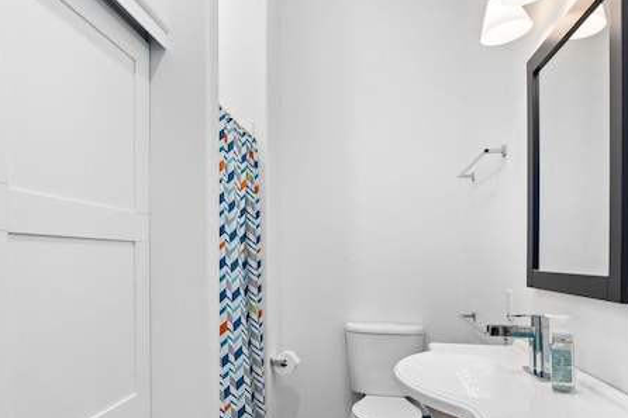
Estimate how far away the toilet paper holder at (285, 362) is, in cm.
251.6
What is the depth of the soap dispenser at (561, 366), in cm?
119.3
